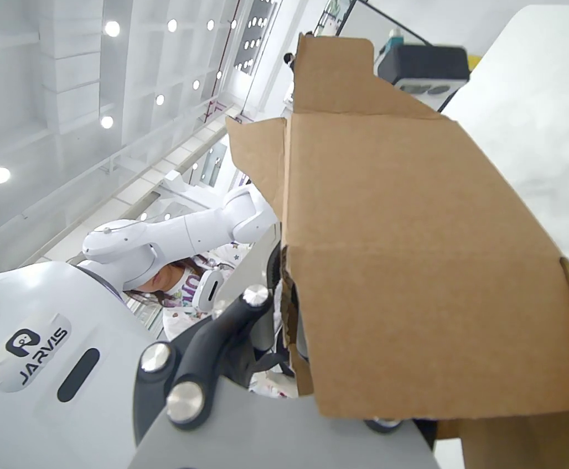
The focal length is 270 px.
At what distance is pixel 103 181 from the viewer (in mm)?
4979

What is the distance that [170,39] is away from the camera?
15.708 feet

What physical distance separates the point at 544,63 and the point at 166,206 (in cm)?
597.9

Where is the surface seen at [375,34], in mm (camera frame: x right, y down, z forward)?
(467, -1037, 1245)

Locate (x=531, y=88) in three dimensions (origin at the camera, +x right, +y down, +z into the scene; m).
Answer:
(0.333, -0.197, 0.306)

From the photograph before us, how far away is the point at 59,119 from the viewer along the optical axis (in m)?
3.960

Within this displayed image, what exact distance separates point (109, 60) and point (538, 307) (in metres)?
5.941

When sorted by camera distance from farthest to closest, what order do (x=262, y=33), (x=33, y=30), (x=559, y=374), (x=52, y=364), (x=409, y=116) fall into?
(x=262, y=33), (x=33, y=30), (x=52, y=364), (x=409, y=116), (x=559, y=374)

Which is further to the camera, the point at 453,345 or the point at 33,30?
the point at 33,30

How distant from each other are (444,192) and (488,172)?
23 millimetres

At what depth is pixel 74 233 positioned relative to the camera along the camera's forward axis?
4.580 metres

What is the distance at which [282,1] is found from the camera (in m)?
5.269

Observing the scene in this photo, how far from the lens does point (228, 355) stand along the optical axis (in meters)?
0.073

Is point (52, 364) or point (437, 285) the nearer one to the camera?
point (437, 285)

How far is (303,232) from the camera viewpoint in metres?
0.078

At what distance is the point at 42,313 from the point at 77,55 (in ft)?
17.441

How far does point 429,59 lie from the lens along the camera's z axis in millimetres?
188

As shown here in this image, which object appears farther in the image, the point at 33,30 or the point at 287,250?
the point at 33,30

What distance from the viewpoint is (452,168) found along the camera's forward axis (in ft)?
0.310

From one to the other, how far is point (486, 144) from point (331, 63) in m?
0.362

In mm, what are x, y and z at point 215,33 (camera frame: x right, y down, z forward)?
(-1588, -4556, 5641)

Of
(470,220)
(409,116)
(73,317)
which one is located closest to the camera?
(470,220)

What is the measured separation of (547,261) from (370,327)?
5.5 centimetres
